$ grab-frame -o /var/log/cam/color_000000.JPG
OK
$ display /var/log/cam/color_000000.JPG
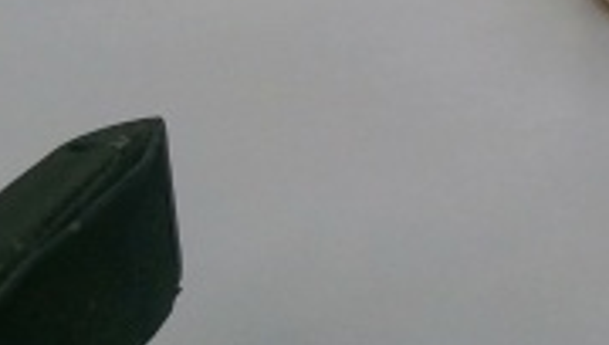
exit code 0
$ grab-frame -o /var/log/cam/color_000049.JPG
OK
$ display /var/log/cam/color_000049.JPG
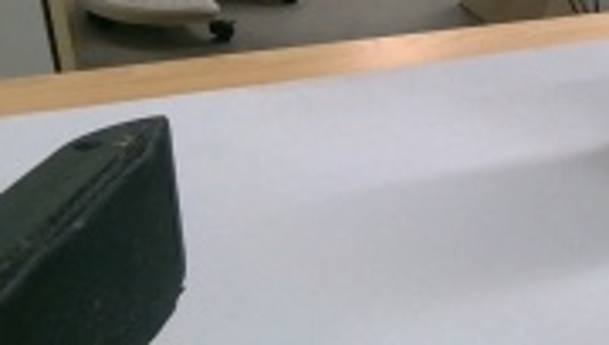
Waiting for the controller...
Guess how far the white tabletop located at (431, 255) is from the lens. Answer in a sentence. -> It's about 32.5 cm away.
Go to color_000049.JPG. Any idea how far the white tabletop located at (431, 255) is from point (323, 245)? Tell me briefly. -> approx 4.8 cm
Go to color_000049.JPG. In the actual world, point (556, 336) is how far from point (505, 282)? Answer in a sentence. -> My estimate is 3.5 cm.
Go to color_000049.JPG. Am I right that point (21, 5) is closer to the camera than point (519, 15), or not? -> Yep
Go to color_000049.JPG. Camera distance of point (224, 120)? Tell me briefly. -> 43.0 cm or so.
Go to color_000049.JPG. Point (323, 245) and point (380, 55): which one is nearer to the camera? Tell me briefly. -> Point (323, 245), by the look of it.
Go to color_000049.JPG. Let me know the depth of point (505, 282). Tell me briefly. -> Maybe 30.7 cm.
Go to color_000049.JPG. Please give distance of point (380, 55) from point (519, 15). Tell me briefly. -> Approximately 153.9 cm.
